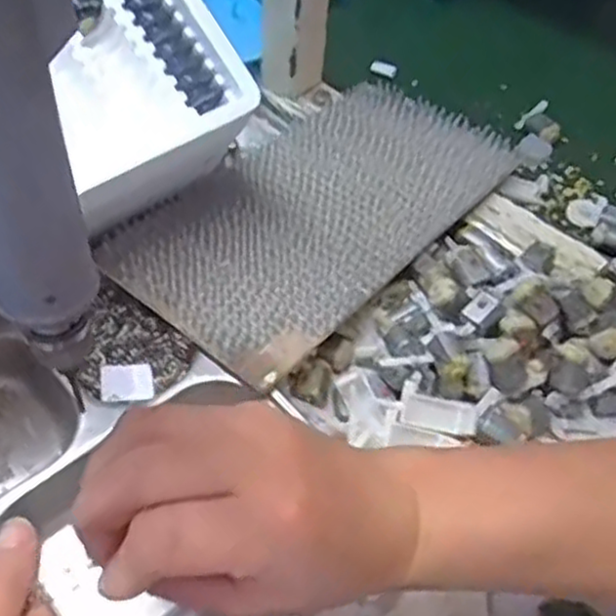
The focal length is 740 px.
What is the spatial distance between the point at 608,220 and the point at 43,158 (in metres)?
0.447

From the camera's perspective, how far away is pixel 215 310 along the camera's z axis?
43.4 centimetres

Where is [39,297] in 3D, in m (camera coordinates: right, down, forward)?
(-0.085, -0.003, 0.233)

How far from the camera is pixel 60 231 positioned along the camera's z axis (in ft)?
0.748

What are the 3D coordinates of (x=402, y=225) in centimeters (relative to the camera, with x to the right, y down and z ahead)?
(6.4, -5.5, 50.2)

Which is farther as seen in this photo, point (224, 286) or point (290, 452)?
point (224, 286)

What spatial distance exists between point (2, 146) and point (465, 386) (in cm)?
31.8

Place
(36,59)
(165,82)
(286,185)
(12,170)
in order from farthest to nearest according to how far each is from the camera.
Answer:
(286,185) → (165,82) → (12,170) → (36,59)

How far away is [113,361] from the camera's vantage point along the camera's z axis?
431 millimetres

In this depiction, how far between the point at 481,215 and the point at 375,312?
0.127 metres

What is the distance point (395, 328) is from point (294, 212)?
11.4cm

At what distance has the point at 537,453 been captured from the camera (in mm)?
301

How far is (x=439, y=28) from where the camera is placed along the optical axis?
0.732 m

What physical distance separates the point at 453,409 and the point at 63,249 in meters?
0.256

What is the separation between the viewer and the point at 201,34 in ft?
1.366

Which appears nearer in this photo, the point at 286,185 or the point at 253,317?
the point at 253,317

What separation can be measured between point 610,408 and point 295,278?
0.673ft

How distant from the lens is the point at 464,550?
291 millimetres

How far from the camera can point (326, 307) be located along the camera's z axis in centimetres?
44.4

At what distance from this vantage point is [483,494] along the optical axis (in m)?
0.293

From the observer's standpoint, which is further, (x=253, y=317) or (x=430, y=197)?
(x=430, y=197)

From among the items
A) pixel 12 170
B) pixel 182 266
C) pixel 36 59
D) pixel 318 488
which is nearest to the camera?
pixel 36 59

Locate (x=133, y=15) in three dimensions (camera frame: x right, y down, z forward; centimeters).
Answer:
(-9.7, -16.3, 41.1)
